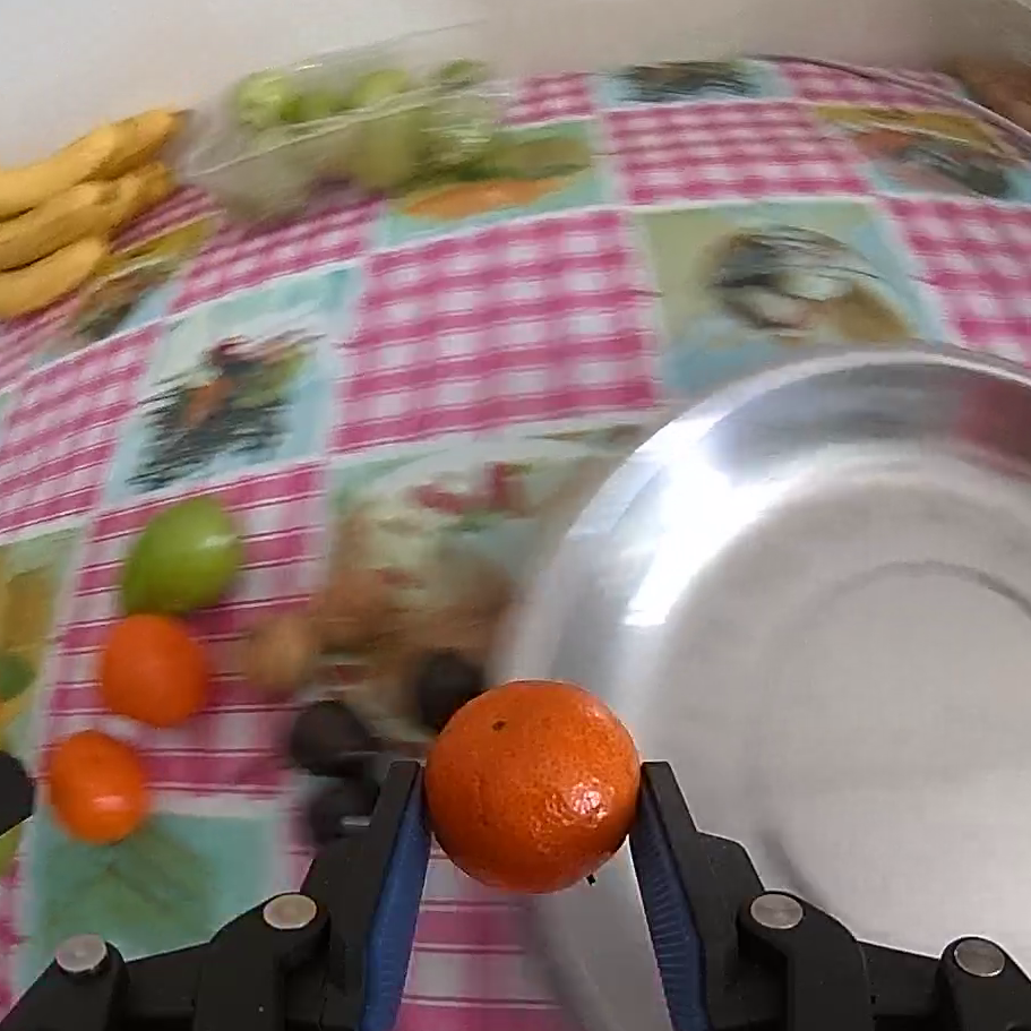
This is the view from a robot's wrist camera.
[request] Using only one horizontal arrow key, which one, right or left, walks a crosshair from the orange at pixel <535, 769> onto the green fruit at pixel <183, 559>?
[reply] left
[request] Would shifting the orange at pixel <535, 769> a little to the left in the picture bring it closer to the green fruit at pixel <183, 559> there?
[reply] yes
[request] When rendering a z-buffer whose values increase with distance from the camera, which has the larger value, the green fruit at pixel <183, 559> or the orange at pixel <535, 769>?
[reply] the green fruit
